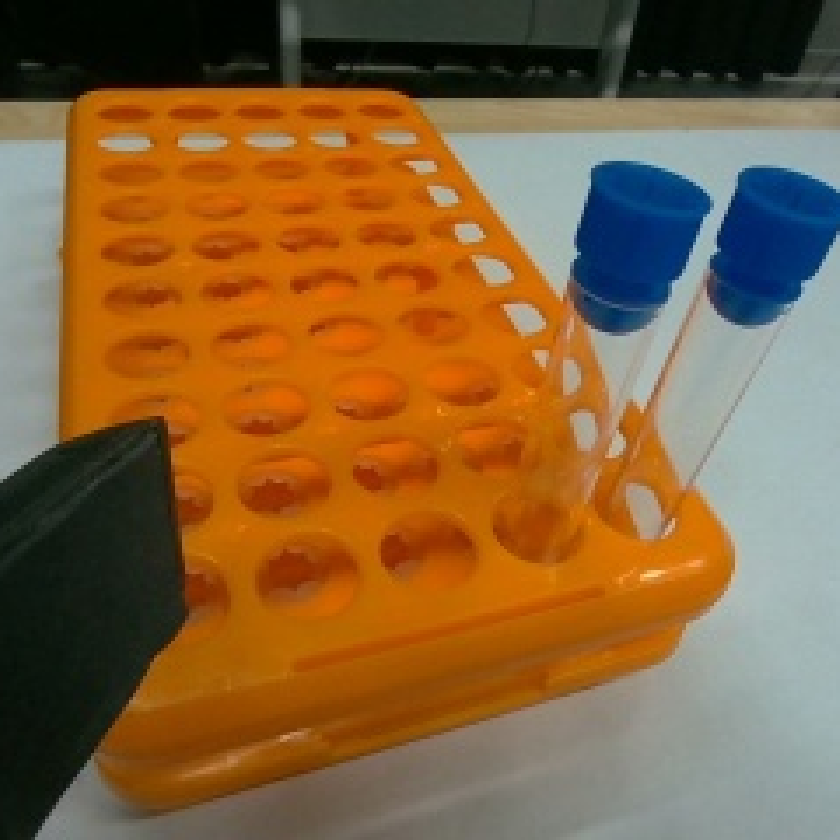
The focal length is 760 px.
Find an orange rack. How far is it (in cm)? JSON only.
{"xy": [313, 306], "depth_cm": 19.5}
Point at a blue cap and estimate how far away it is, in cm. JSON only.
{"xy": [785, 211], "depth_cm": 10.4}
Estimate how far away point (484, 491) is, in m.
0.156
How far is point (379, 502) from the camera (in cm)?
15.0
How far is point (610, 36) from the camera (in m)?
1.749
